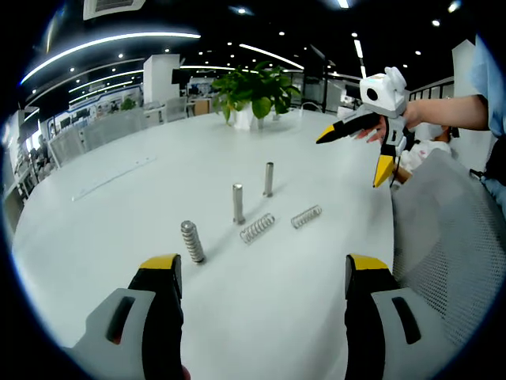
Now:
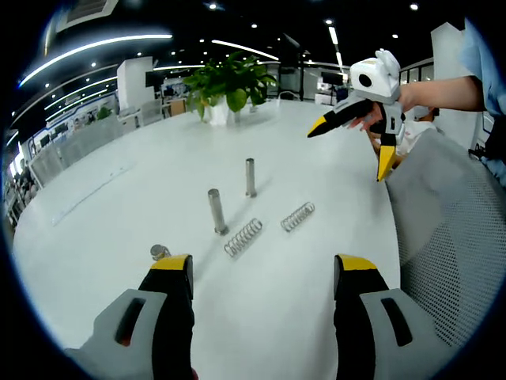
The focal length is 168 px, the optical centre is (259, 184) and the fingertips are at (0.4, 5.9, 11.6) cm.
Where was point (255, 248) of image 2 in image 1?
[266, 239]
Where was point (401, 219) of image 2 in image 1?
[401, 231]
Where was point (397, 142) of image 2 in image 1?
[396, 153]
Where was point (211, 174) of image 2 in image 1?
[232, 173]
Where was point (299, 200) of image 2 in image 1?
[309, 203]
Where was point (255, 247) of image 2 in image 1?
[267, 238]
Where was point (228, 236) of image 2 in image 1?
[244, 226]
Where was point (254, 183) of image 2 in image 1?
[271, 184]
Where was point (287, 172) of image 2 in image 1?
[302, 179]
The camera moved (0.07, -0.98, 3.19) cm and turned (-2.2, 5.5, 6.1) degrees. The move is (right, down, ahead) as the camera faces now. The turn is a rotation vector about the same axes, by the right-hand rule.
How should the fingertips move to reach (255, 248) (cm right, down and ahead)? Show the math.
Match in image 1: (266, 239)
Lens distortion: too large to triangulate
Estimated depth ≈ 17.3 cm
Right of the camera ≈ -0.5 cm
Down from the camera ≈ 7.0 cm
From the fingertips = (right, down, depth) − fingertips = (-0.5, 7.0, 17.3) − (0.4, 5.9, 11.6) = (-0.9, 1.1, 5.7) cm
Between the fingers? no
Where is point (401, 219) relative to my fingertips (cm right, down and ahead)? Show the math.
Match in image 1: (401, 231)
Lens distortion: too large to triangulate
Estimated depth ≈ 19.4 cm
Right of the camera ≈ 22.8 cm
Down from the camera ≈ 5.7 cm
From the fingertips = (right, down, depth) − fingertips = (22.8, 5.7, 19.4) − (0.4, 5.9, 11.6) = (22.4, -0.2, 7.8) cm
Between the fingers? no
